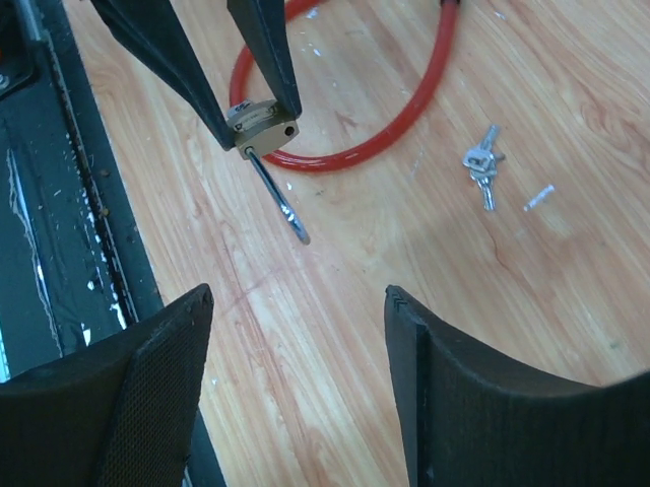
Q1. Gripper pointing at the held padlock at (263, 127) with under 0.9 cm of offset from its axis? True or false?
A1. False

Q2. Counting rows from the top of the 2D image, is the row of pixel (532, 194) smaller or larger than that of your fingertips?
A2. Smaller

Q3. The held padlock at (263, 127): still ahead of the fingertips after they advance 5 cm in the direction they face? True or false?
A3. True

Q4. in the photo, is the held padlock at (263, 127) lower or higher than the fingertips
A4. Higher

